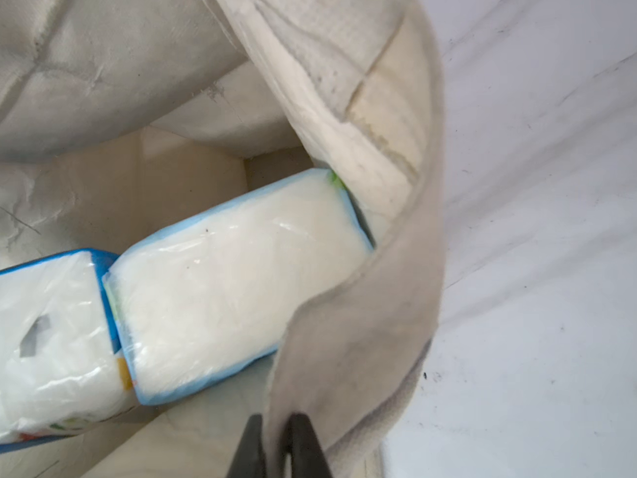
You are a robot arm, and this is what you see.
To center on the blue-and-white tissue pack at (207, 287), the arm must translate left.
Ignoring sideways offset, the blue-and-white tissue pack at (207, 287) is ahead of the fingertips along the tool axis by 4 centimeters.
